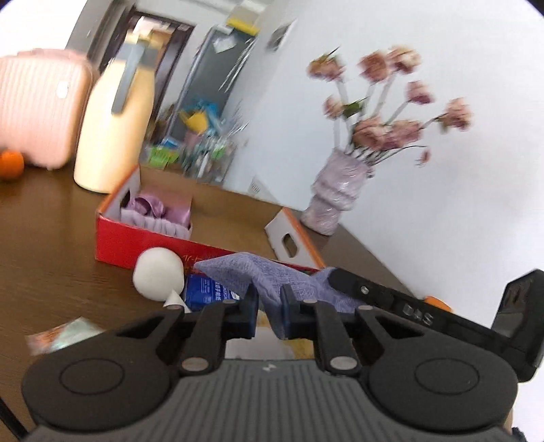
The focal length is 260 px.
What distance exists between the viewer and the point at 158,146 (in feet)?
8.60

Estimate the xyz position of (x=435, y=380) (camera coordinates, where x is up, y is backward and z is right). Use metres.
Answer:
(-0.038, -0.044, 0.040)

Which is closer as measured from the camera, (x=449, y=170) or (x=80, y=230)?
(x=80, y=230)

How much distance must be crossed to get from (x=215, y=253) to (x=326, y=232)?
49.0 cm

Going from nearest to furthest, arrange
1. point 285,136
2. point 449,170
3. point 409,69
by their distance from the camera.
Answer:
point 409,69
point 449,170
point 285,136

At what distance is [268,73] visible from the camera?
6.245 feet

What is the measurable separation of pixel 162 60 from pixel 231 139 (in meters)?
2.94

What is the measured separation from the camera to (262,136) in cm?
173.4

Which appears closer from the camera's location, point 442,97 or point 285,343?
point 285,343

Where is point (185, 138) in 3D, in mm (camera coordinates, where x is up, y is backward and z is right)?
(1016, -2700, -986)

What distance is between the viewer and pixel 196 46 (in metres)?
3.51

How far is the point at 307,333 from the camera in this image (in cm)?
8.9

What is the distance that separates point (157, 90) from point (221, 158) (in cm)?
296.8

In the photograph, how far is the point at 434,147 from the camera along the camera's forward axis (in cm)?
64.5

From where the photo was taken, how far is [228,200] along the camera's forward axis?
527 mm

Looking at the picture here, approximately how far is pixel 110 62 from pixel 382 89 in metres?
4.10

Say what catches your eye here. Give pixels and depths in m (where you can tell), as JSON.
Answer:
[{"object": "blue packet", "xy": [207, 291], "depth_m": 0.299}, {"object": "wrapper", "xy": [61, 335]}, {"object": "red cardboard box", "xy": [143, 243], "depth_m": 0.278}, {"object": "brown table", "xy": [51, 255]}, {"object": "pink case", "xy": [37, 105]}, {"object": "white soft ball", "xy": [158, 272], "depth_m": 0.261}]

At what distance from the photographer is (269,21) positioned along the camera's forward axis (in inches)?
89.53
